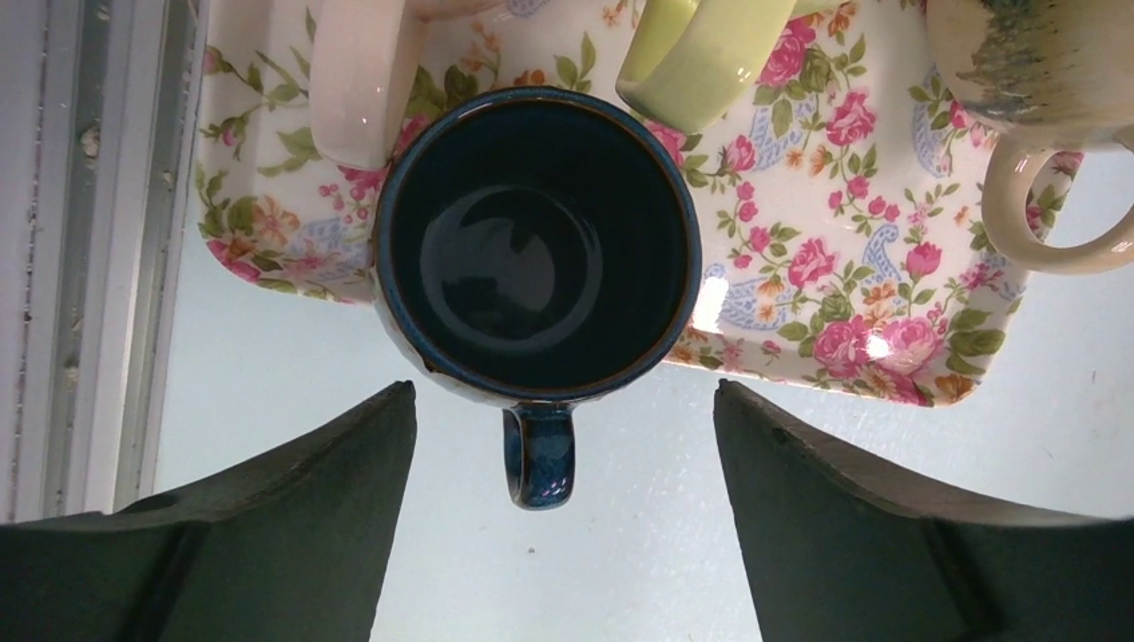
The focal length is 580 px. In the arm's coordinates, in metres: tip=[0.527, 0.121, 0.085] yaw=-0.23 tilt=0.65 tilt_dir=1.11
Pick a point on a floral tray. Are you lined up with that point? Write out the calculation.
Floral tray: pixel (860, 300)
Spot straight below the gripper: (564, 395)
Gap right in the image ≈ 0.130 m
Gap up in the image ≈ 0.007 m
Image right, in the arm's axes = (cos(yaw), sin(yaw)) = (cos(-0.23), sin(-0.23)) = (0.974, -0.228)
Image up, in the arm's axes = (-sin(yaw), cos(yaw)) = (0.228, 0.974)
Move = gap right * image right + gap up * image up = 0.130 * (0.974, -0.228) + 0.007 * (0.228, 0.974) = (0.128, -0.023) m
Target = tip + move = (0.527, 0.121) + (0.128, -0.023) = (0.655, 0.098) m
Distance to move = sqrt(0.128^2 + (-0.023)^2) = 0.130 m
Lined up (within 0.02 m)? 0.130 >= 0.02, so no
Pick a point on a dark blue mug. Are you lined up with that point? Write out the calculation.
Dark blue mug: pixel (536, 240)
Spot straight below the gripper: (564, 395)
Gap right in the image ≈ -0.003 m
Gap up in the image ≈ 0.037 m
Image right, in the arm's axes = (cos(yaw), sin(yaw)) = (cos(-0.23), sin(-0.23)) = (0.974, -0.228)
Image up, in the arm's axes = (-sin(yaw), cos(yaw)) = (0.228, 0.974)
Move = gap right * image right + gap up * image up = -0.003 * (0.974, -0.228) + 0.037 * (0.228, 0.974) = (0.006, 0.037) m
Target = tip + move = (0.527, 0.121) + (0.006, 0.037) = (0.533, 0.158) m
Distance to move = sqrt(0.006^2 + 0.037^2) = 0.037 m
Lined up (within 0.02 m)? 0.037 >= 0.02, so no
